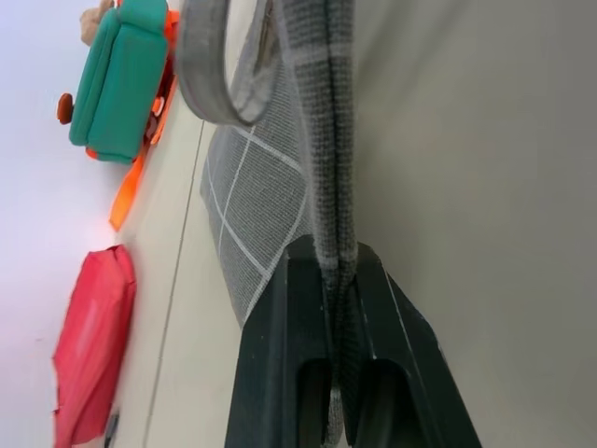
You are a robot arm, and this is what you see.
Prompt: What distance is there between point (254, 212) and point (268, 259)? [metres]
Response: 0.02

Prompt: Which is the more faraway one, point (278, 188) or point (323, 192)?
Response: point (278, 188)

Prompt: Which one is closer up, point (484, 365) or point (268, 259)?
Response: point (484, 365)

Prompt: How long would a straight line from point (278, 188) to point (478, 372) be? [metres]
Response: 0.07

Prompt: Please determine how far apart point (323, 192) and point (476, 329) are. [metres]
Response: 0.04

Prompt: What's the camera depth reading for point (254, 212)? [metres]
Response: 0.13

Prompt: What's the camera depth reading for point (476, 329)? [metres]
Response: 0.08

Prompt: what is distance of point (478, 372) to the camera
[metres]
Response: 0.07

